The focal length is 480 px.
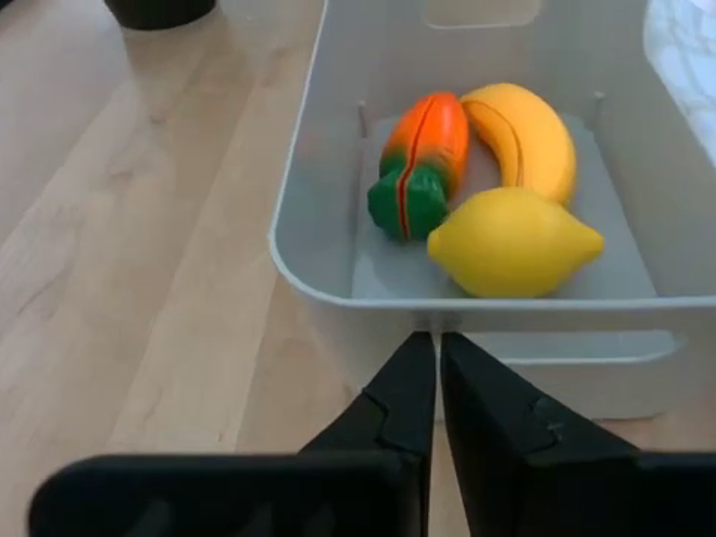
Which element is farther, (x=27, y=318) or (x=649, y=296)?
(x=27, y=318)

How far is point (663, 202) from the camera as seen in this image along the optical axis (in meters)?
0.178

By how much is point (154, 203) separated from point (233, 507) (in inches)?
9.67

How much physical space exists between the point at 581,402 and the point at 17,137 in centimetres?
34.2

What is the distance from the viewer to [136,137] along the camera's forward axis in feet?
0.970

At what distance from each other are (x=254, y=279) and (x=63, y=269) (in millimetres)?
93

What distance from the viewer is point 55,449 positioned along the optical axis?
7.02 inches

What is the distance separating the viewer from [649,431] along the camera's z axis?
15.4cm

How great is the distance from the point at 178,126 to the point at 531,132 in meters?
0.207

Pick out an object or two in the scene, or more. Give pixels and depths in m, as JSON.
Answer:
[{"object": "yellow banana", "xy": [528, 133], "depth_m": 0.206}, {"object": "lemon", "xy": [512, 243], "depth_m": 0.168}, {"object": "orange carrot", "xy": [422, 145], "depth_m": 0.209}]

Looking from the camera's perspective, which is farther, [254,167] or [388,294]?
[254,167]

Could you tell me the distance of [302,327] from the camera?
198 millimetres

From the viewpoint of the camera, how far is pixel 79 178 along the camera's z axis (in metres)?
0.277

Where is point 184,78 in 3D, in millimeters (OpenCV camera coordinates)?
(-116, -128, 334)

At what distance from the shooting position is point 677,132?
169mm

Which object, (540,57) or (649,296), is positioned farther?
(540,57)

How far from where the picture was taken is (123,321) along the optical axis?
211 mm

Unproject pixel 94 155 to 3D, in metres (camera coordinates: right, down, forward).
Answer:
(-0.151, -0.065, 0.289)
